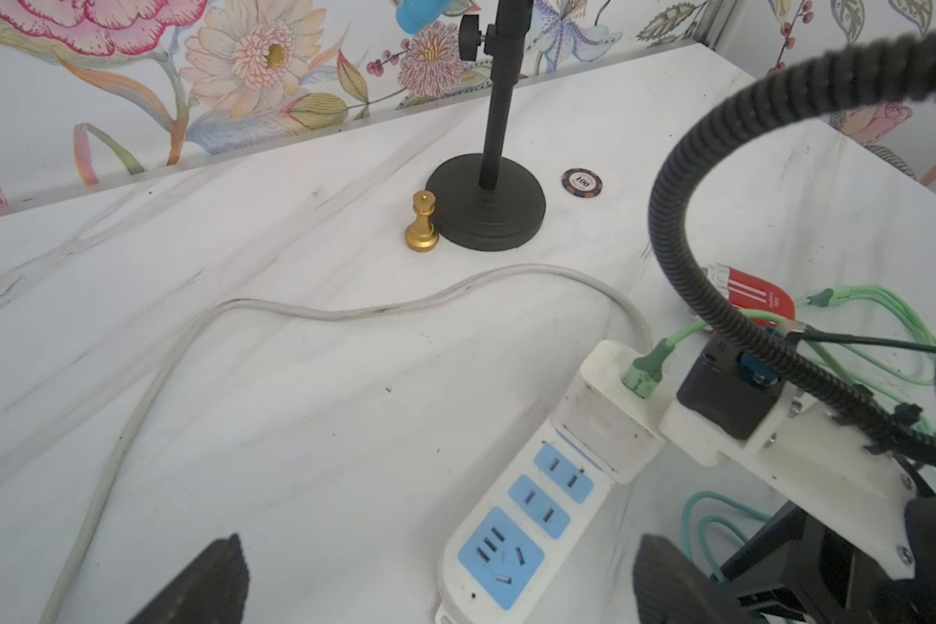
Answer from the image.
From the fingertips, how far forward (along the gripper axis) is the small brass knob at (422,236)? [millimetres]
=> 312
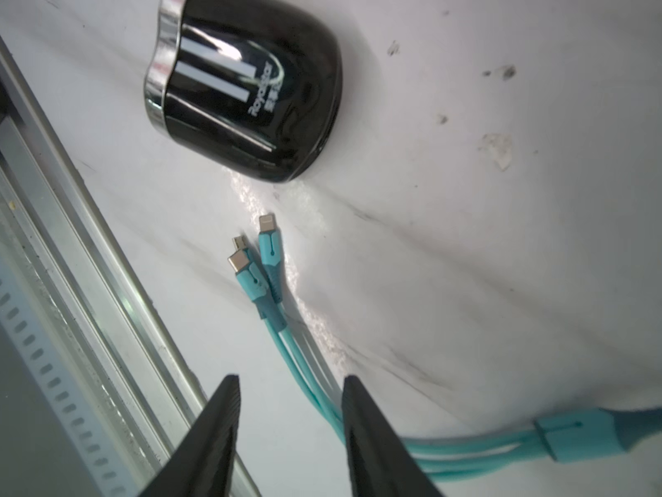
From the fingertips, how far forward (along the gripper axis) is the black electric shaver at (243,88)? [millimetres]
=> 37
